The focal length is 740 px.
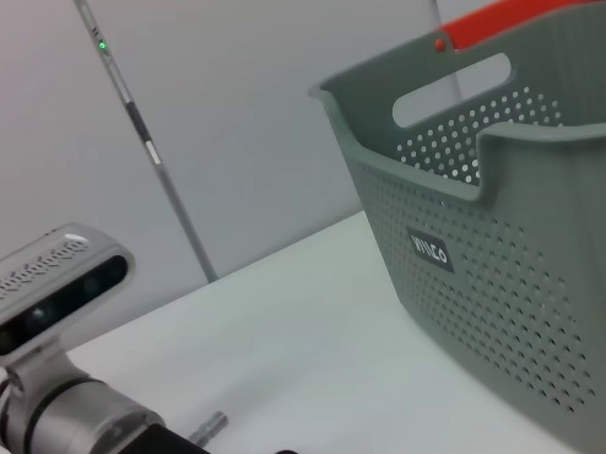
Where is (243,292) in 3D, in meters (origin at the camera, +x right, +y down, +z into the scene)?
(-0.064, 0.070, 0.798)

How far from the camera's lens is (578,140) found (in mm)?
270

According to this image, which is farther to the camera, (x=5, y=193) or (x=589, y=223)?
(x=5, y=193)

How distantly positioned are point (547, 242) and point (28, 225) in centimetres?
61.5

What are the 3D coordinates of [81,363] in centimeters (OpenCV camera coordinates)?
(-22.9, 14.2, 78.6)

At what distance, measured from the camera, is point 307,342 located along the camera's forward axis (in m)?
0.643

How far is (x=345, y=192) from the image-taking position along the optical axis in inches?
35.01

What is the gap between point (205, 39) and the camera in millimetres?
796

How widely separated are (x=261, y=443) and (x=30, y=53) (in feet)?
1.502

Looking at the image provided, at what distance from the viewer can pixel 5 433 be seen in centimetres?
42.8

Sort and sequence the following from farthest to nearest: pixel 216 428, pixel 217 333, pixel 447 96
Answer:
1. pixel 447 96
2. pixel 217 333
3. pixel 216 428

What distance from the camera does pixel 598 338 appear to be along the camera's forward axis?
0.322 metres

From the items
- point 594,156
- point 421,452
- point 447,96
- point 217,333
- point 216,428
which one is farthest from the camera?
point 447,96

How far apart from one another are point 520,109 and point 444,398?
10.95 inches

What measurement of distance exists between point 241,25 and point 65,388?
0.488 meters

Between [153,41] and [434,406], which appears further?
[153,41]

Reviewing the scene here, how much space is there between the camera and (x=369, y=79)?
0.600 meters

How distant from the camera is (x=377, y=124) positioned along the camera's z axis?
0.610 m

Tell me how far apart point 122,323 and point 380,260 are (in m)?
0.311

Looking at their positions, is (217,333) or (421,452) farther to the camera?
(217,333)

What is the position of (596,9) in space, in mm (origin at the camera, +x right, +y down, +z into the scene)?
(237, -176, 600)

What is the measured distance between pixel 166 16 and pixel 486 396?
511 millimetres

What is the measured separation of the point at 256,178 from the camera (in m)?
0.852
